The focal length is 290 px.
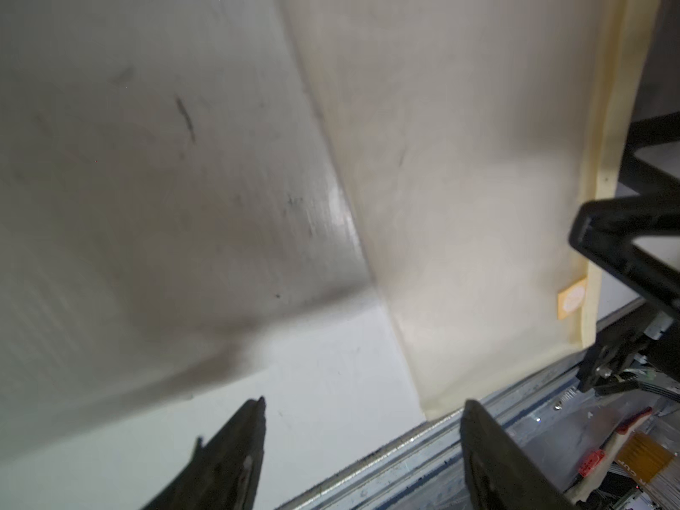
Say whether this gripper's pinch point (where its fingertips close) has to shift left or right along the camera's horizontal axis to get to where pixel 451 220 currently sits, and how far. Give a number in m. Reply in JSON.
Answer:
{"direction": "right", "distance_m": 0.036}

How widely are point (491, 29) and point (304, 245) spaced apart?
8.3cm

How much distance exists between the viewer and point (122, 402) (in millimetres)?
102

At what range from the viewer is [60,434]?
0.099m

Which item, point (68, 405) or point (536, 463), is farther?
point (536, 463)

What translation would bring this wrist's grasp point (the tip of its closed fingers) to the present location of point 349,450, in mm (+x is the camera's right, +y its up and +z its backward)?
(-2, -54, -67)

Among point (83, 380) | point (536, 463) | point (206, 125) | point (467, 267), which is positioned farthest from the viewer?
point (536, 463)

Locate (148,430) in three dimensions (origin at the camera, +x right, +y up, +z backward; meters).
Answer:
(-0.069, -0.060, -0.110)

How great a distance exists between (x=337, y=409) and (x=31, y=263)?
0.394 ft

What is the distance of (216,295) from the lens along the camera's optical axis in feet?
0.311

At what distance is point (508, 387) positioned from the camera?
0.203 metres

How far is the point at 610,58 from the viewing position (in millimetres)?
99

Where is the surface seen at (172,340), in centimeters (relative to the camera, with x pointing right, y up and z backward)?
(-5.3, -2.6, -9.7)

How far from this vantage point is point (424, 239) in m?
0.109

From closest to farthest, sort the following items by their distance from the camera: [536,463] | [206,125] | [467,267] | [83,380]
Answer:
[206,125] < [83,380] < [467,267] < [536,463]

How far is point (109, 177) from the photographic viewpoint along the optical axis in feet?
0.237

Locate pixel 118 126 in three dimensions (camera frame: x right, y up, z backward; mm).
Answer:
(-49, 27, -68)

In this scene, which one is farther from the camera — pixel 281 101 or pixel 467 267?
pixel 467 267

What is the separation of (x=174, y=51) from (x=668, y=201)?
0.458ft

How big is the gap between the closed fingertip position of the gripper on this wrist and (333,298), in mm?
39

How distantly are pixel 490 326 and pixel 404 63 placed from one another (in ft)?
0.434

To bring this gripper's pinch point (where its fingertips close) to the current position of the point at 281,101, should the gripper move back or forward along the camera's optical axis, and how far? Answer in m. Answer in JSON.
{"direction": "back", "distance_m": 0.020}

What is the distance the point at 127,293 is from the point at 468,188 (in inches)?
4.53

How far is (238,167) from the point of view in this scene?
8.0 cm

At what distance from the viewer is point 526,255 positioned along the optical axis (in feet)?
0.440

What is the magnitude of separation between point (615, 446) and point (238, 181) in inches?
27.87
